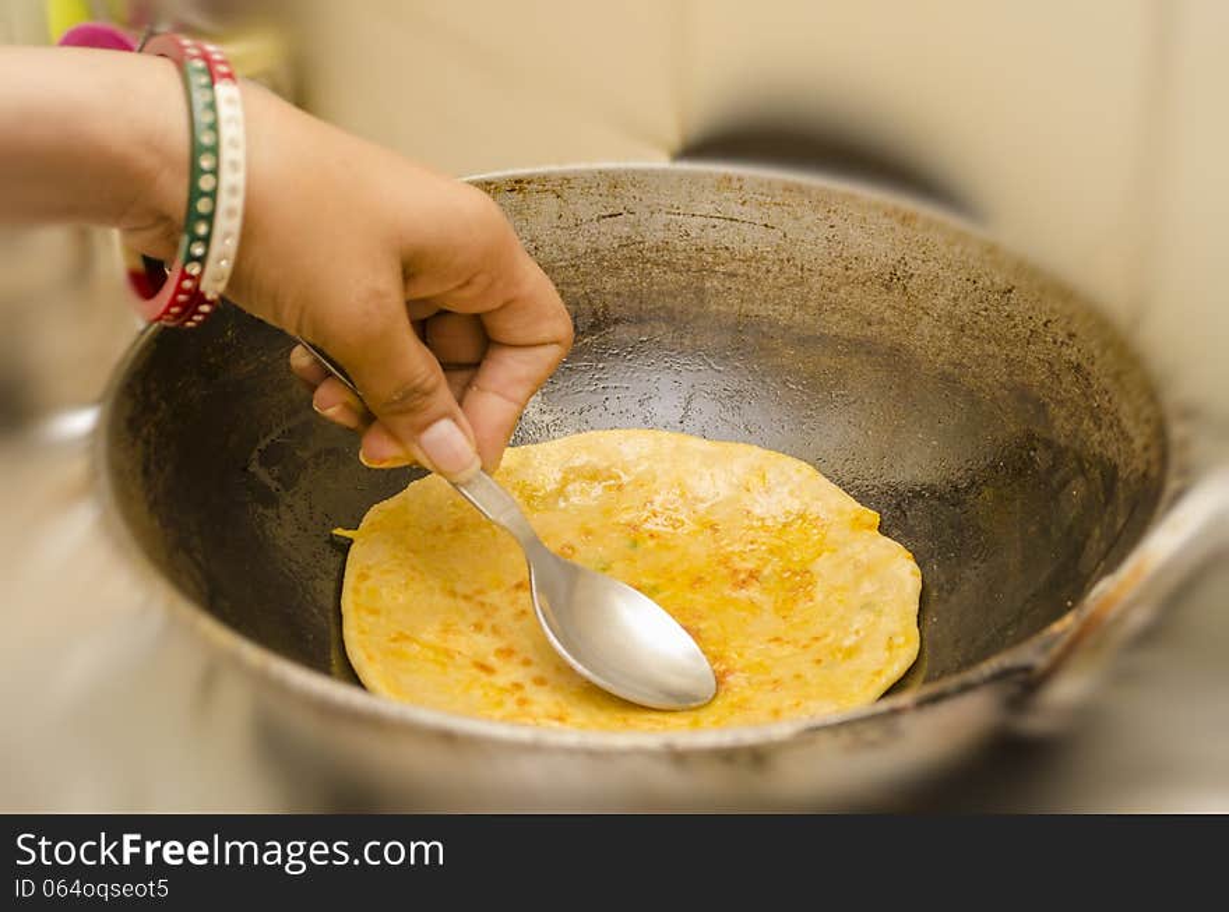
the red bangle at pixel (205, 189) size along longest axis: 6.7 centimeters
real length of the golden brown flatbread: 17.0 centimeters
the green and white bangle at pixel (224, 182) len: 6.2 centimeters
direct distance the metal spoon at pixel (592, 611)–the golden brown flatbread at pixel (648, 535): 6.1 centimeters
